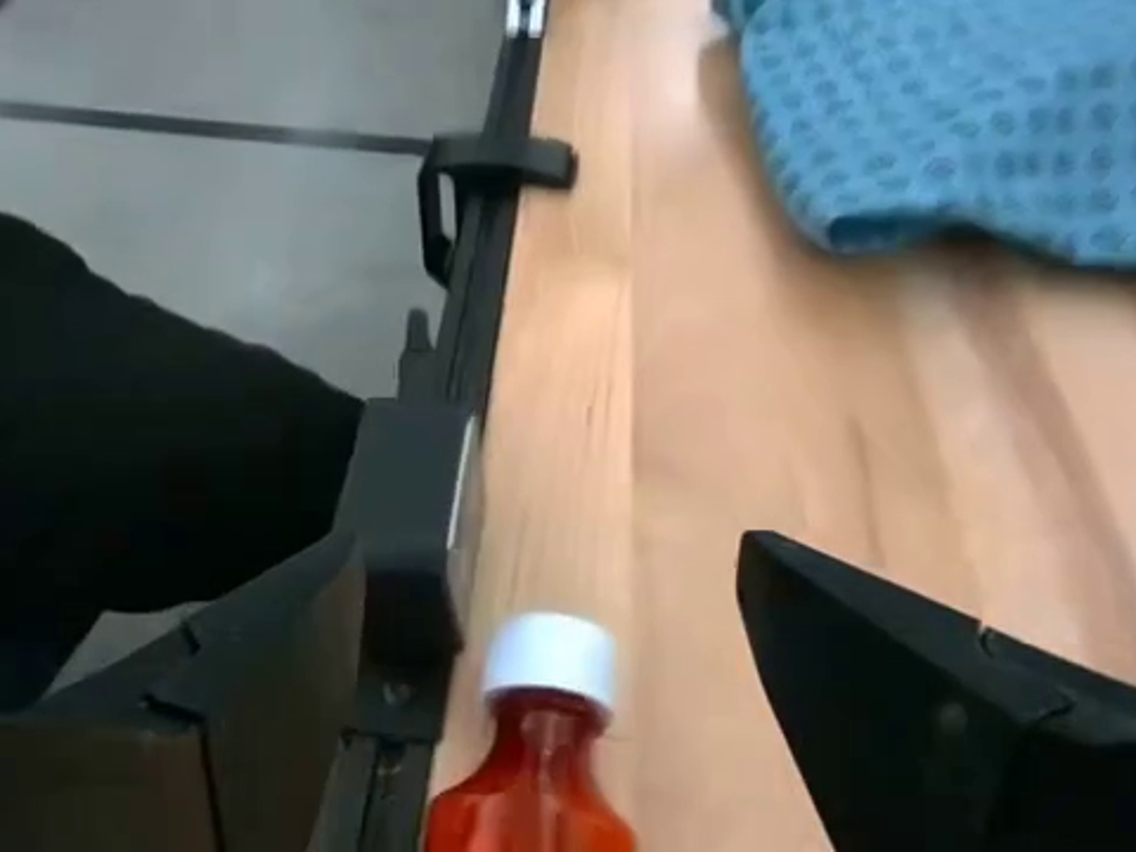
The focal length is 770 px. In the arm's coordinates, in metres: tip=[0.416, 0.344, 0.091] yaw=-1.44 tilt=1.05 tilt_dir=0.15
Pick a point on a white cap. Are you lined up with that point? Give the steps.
White cap: pixel (550, 659)
Going straight down, the gripper lands at: (536, 719)
Offset right in the image ~ 0.003 m
Offset up in the image ~ 0.011 m
Image right, in the arm's axes = (cos(yaw), sin(yaw)) = (cos(-1.44), sin(-1.44)) = (0.130, -0.991)
Image up, in the arm's axes = (-sin(yaw), cos(yaw)) = (0.991, 0.130)
Move = offset right * image right + offset up * image up = 0.003 * (0.130, -0.991) + 0.011 * (0.991, 0.130) = (0.011, -0.002) m
Goal = tip + move = (0.416, 0.344) + (0.011, -0.002) = (0.427, 0.342) m
Length of the move = sqrt(0.011**2 + (-0.002)**2) = 0.011 m
Lined up (within 0.02 m)? 0.011 < 0.02, so yes
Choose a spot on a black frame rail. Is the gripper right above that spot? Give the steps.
Black frame rail: pixel (472, 192)
Going straight down, the gripper lands at: (536, 719)
Offset right in the image ~ -0.014 m
Offset up in the image ~ 0.209 m
Image right, in the arm's axes = (cos(yaw), sin(yaw)) = (cos(-1.44), sin(-1.44)) = (0.130, -0.991)
Image up, in the arm's axes = (-sin(yaw), cos(yaw)) = (0.991, 0.130)
Move = offset right * image right + offset up * image up = -0.014 * (0.130, -0.991) + 0.209 * (0.991, 0.130) = (0.205, 0.041) m
Goal = tip + move = (0.416, 0.344) + (0.205, 0.041) = (0.621, 0.385) m
Length of the move = sqrt(0.205**2 + 0.041**2) = 0.209 m
Lined up (within 0.02 m)? 0.209 >= 0.02, so no
